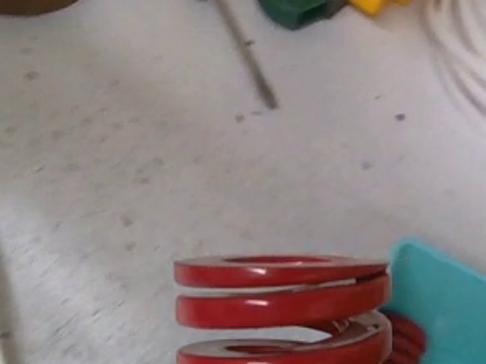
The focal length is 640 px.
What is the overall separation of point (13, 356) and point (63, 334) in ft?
0.071

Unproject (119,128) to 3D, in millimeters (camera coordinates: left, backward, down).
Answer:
(67, -353, -29)

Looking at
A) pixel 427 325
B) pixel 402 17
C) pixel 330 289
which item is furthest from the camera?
pixel 402 17

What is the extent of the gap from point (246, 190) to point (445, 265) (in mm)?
124

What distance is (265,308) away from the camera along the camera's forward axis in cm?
8.2

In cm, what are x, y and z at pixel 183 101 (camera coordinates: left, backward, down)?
(3.4, -37.2, -4.6)

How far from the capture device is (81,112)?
0.355 metres

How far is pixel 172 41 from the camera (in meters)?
0.399

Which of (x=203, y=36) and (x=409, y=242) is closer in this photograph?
(x=409, y=242)

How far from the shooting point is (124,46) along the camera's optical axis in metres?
0.390

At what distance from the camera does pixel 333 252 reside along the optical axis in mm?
329

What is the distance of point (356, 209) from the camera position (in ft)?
1.138

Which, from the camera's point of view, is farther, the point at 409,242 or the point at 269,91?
the point at 269,91

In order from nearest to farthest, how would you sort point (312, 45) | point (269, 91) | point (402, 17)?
point (269, 91) < point (312, 45) < point (402, 17)

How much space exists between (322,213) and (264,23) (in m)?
0.147

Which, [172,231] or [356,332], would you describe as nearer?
[356,332]

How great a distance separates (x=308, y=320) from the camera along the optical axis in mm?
84

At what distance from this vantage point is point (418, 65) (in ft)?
1.389

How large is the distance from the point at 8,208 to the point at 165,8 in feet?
0.563

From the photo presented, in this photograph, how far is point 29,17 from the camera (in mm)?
391

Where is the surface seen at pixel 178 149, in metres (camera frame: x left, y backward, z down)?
(0.035, -0.351, -0.018)

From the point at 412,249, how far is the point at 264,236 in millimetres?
94

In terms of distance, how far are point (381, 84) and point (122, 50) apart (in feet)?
0.531
